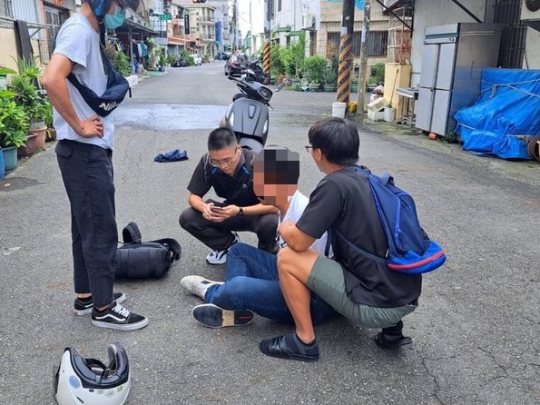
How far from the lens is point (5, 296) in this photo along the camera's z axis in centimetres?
335

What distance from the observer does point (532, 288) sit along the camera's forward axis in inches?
146

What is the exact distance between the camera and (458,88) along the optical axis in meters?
9.33

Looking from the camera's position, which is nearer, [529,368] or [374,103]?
[529,368]

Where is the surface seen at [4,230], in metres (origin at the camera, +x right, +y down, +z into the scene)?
(-2.46, 0.26, 4.59)

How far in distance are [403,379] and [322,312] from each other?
540 mm

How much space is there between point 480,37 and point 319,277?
8.06 m

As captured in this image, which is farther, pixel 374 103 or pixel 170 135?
pixel 374 103

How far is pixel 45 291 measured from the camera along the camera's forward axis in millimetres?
3438

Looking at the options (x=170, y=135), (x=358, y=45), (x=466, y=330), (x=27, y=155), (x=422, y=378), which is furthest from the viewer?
(x=358, y=45)

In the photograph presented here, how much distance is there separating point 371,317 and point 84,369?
1.35 meters

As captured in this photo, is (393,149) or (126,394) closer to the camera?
(126,394)

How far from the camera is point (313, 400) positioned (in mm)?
2448

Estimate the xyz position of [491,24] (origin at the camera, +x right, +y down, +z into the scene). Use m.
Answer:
(3.83, -3.09, 9.10)

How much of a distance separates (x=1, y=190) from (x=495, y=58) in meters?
8.31

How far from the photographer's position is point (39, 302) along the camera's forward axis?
129 inches

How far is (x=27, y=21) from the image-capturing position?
11.3 metres

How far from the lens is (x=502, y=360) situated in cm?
283

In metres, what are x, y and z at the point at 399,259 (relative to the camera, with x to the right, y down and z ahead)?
(0.60, 0.26, 2.42)

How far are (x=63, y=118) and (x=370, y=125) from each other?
410 inches

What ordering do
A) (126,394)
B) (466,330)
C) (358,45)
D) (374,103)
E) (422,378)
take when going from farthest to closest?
(358,45) > (374,103) > (466,330) > (422,378) > (126,394)

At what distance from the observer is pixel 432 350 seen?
2919 mm

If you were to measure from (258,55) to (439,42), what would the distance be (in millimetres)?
26725
